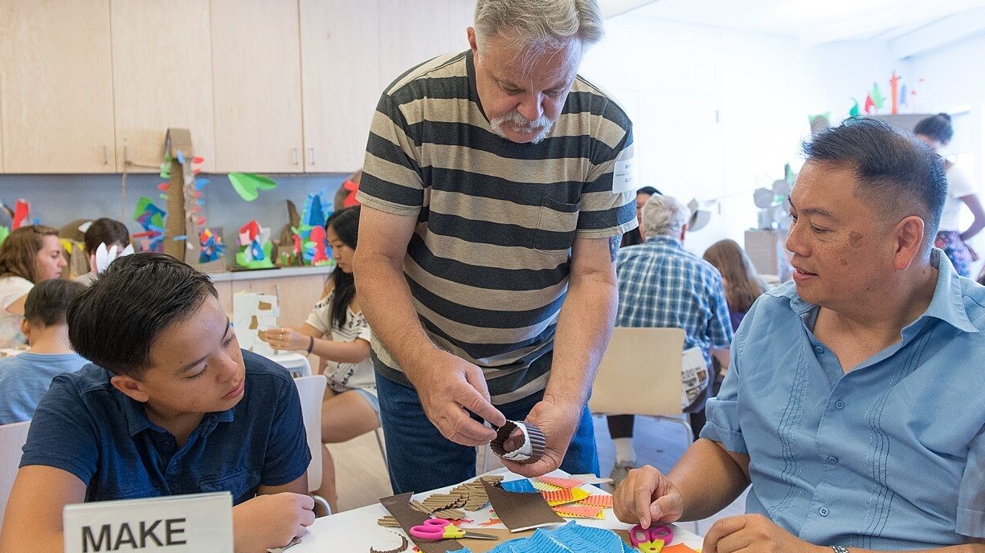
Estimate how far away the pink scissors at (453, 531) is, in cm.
115.9
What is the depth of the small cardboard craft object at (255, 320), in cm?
304.9
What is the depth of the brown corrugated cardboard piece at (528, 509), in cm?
123.1
